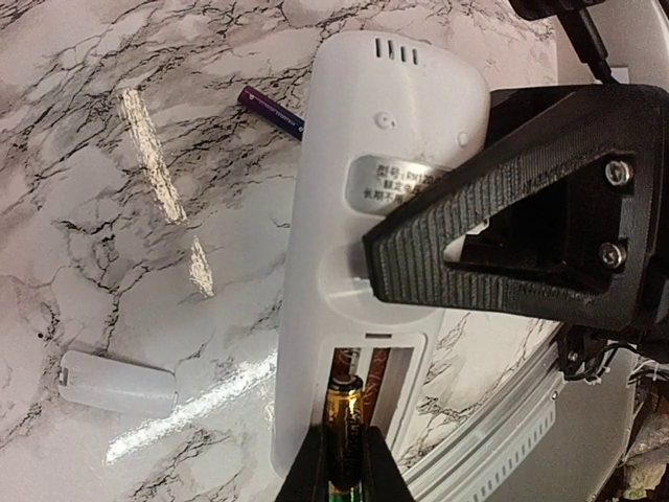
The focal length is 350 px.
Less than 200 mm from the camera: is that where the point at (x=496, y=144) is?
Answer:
yes
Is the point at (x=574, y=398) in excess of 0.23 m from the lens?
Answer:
yes
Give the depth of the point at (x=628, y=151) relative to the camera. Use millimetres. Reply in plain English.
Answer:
The point at (x=628, y=151) has a depth from the camera of 60 mm.
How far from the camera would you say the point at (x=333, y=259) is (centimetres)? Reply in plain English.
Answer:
The camera sees the point at (x=333, y=259) at a depth of 7.6 cm.
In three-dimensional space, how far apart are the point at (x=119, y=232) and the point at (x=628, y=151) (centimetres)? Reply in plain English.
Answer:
Measured point to point, the point at (x=119, y=232) and the point at (x=628, y=151) are 19.3 cm apart.
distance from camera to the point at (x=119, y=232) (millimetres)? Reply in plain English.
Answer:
The range from the camera to the point at (x=119, y=232) is 146 mm.
